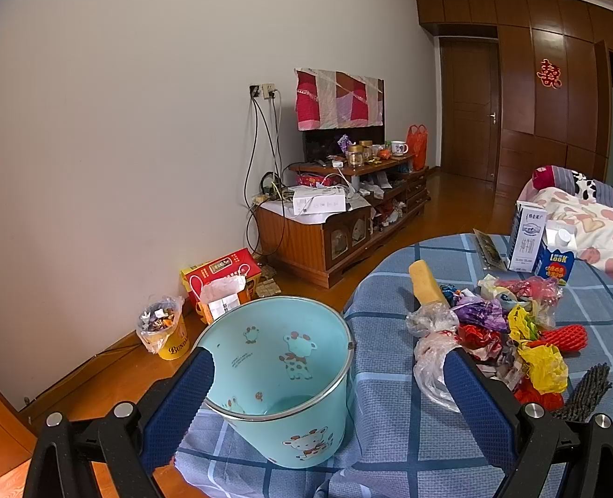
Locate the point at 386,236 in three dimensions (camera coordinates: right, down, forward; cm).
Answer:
(54.0, -8.6, 189.2)

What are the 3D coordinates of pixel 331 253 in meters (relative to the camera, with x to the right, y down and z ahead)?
(0.124, 0.021, 1.438)

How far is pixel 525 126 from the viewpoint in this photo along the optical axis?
7.700 ft

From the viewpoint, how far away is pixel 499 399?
0.209 feet

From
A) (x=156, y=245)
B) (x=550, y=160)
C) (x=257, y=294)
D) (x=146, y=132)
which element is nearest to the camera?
(x=146, y=132)

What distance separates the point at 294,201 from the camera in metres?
1.29

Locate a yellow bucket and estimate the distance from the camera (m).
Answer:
(163, 332), 1.029 m

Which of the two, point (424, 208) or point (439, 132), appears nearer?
point (424, 208)

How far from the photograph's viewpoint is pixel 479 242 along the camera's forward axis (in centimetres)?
51.3

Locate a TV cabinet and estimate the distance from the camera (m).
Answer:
(337, 225), 1.416 m

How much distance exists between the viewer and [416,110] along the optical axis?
2963mm

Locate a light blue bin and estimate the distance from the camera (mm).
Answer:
(282, 374), 497 mm

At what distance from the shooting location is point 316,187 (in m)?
1.59

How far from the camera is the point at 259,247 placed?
1.69 meters

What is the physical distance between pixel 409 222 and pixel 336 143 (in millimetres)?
877

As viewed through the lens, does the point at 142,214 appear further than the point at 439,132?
No

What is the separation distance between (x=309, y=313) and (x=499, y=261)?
0.37 metres

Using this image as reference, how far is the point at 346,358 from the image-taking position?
1.027 feet

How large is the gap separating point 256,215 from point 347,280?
0.62 m

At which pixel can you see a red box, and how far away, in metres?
(220, 272), 1.264 metres

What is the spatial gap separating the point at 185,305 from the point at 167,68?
3.803 ft
